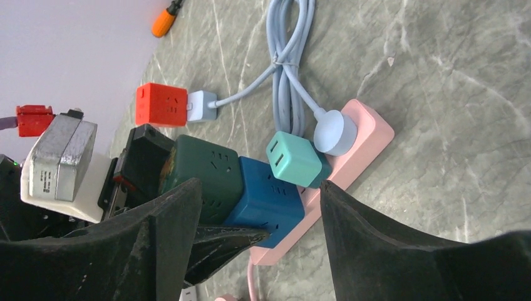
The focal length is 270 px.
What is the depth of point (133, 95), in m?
0.693
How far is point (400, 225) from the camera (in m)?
0.081
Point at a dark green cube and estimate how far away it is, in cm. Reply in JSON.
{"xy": [201, 160], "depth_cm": 22.2}
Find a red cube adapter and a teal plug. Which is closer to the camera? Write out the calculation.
Red cube adapter: at (161, 98), depth ~ 41.6 cm
Teal plug: at (295, 163), depth ~ 21.4 cm
Comparison: 21.4 < 41.6
Closer: teal plug
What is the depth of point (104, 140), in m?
0.818
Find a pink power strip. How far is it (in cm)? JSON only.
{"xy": [349, 164], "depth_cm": 22.4}
